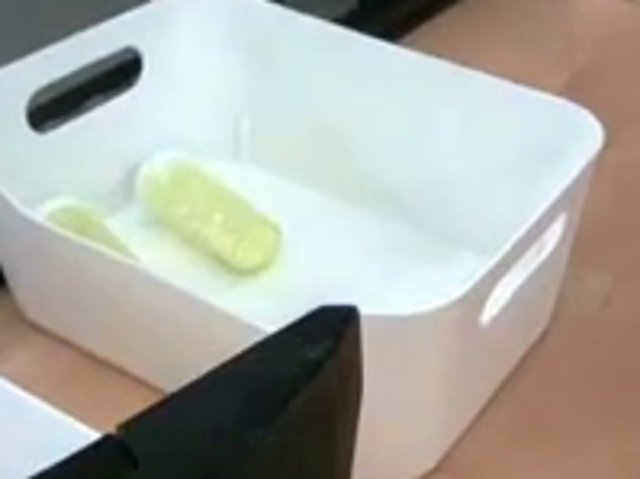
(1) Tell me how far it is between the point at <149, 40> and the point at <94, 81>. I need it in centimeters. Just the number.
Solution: 2.8
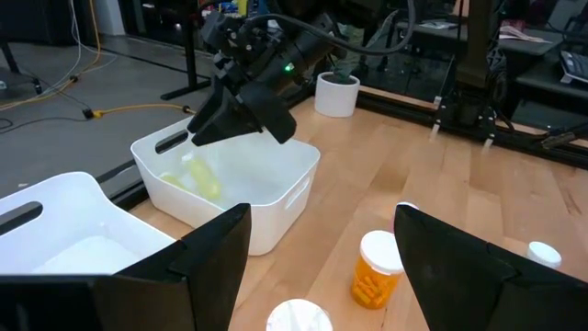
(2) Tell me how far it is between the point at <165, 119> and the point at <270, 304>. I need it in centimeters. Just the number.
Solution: 248.3
